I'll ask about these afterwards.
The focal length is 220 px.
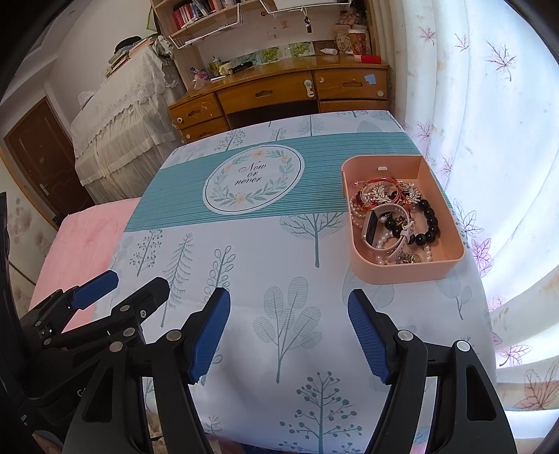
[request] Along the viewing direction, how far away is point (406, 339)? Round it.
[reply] 7 cm.
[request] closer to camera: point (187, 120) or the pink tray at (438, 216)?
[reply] The pink tray at (438, 216).
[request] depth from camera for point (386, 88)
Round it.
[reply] 72 cm.
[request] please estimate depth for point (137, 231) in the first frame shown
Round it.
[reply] 39 cm.
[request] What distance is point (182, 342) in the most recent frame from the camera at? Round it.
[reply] 7 cm.
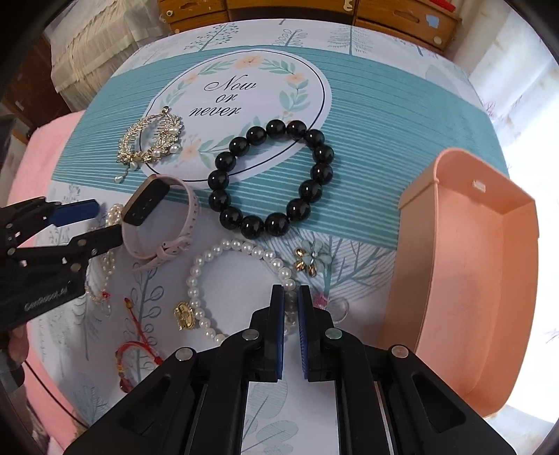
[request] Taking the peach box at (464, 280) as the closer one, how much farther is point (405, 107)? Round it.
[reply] 4 cm.
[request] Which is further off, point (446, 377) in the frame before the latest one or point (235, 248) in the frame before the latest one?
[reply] Point (235, 248) in the frame before the latest one.
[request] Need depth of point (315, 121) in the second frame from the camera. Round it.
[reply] 15 cm.
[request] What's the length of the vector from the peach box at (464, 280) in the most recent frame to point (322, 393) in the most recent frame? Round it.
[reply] 13 cm.
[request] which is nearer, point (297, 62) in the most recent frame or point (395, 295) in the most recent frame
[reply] Point (395, 295) in the most recent frame.
